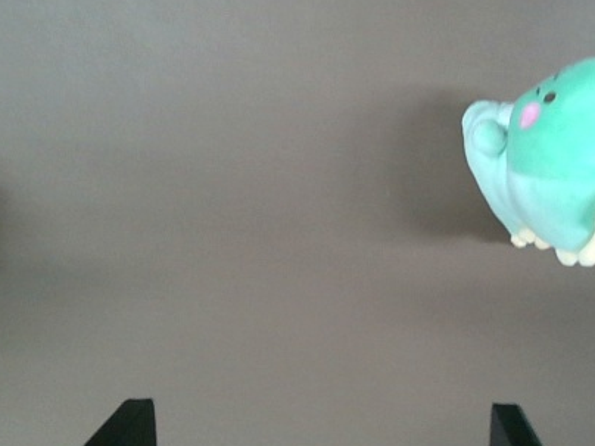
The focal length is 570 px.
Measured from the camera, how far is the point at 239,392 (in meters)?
0.575

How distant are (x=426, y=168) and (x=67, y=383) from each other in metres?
0.408

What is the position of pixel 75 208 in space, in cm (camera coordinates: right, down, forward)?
(-20.2, -1.4, 54.9)

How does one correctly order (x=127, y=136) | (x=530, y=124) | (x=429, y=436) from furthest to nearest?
(x=429, y=436), (x=127, y=136), (x=530, y=124)

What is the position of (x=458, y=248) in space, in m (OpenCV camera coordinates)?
(0.150, 0.023, 0.519)

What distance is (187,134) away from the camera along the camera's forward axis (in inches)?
20.56

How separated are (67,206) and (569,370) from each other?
502 millimetres

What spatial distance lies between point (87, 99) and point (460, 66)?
1.082 feet

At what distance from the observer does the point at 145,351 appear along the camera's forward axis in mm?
575

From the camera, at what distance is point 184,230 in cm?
54.3

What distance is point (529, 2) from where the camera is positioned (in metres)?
0.464

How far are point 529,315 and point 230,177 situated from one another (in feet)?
1.018

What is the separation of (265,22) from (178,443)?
16.44 inches

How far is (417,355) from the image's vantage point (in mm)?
546

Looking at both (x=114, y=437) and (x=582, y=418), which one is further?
(x=582, y=418)

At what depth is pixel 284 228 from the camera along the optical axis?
532mm

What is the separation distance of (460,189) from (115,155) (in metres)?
0.313

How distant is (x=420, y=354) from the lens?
1.791 ft

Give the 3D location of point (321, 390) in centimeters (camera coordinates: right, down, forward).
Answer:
(2.5, 16.5, 56.5)

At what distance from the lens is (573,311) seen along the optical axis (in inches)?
20.46

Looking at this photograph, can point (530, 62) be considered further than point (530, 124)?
Yes

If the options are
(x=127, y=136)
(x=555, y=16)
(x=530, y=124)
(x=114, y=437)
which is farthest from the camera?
(x=127, y=136)
